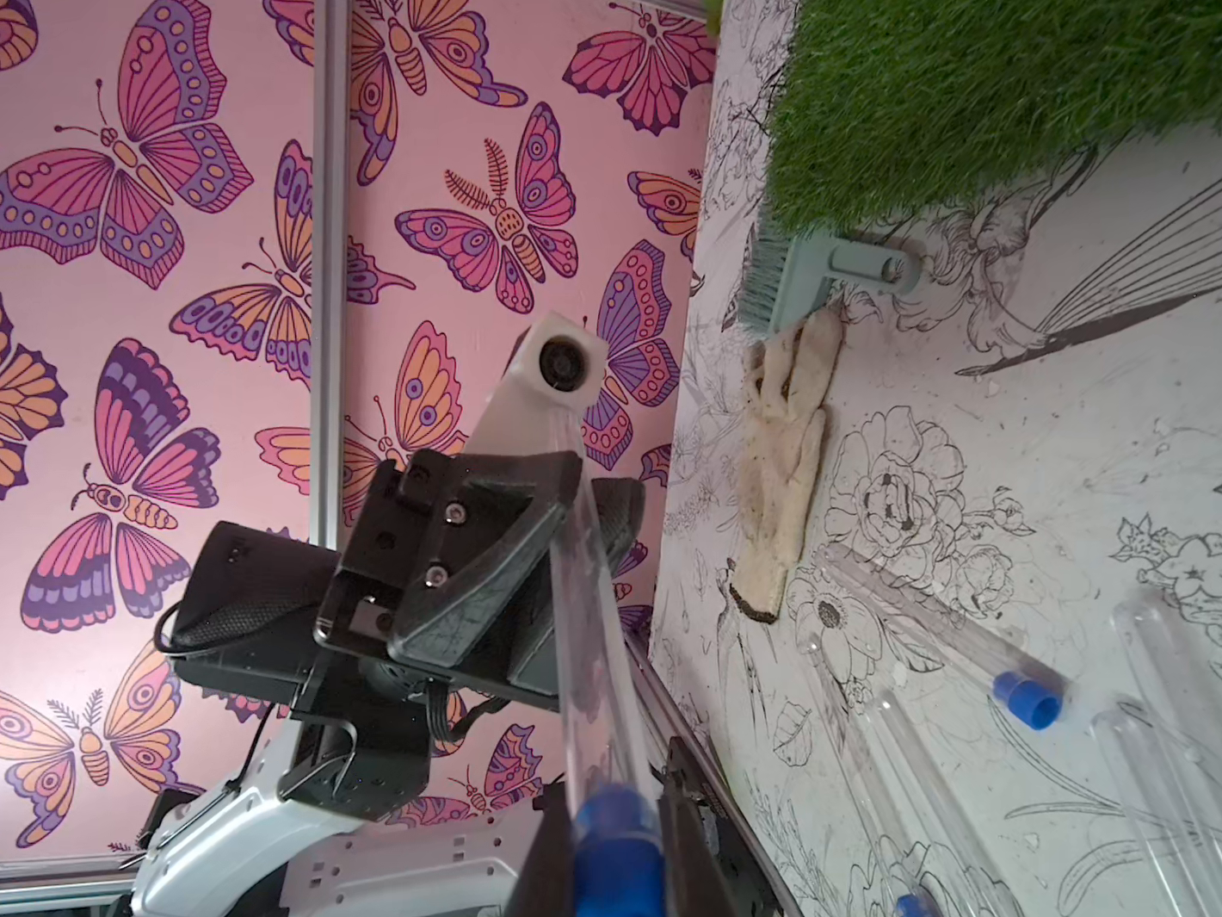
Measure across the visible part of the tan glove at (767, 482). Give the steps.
Actual span ≈ 20.6 cm
Edge pixels: (743, 613), (798, 324)
Apparent span = √((798 - 743)² + (613 - 324)²) = 294 px
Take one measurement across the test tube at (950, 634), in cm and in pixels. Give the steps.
Actual span ≈ 15.9 cm
Edge pixels: (823, 545), (1060, 712)
Apparent span = √((1060 - 823)² + (712 - 545)²) = 290 px
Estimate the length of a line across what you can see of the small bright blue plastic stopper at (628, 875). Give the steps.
Actual span ≈ 1.3 cm
Edge pixels: (574, 875), (663, 875)
Apparent span = 663 - 574 = 89 px
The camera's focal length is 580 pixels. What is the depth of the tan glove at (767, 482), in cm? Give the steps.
Depth = focal length · actual span / apparent span = 580 · 20.6 / 294 = 40.6 cm
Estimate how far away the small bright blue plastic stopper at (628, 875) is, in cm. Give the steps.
Depth = focal length · actual span / apparent span = 580 · 1.3 / 89 = 8.5 cm
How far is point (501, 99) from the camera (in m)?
0.647
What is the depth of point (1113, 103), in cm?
19.8
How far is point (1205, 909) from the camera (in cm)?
18.2
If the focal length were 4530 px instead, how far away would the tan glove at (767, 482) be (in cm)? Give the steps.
Depth = focal length · actual span / apparent span = 4530 · 20.6 / 294 = 317.4 cm
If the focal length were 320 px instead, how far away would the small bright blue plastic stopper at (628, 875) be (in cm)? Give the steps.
Depth = focal length · actual span / apparent span = 320 · 1.3 / 89 = 4.7 cm
